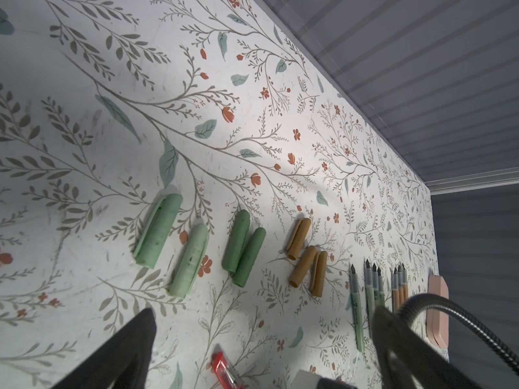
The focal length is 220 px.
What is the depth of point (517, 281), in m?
0.610
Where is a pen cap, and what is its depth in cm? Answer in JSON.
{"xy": [157, 230], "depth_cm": 16.7}
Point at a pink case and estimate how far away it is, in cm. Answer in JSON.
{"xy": [434, 328], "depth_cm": 53.5}
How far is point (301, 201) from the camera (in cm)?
30.2
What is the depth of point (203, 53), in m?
0.229
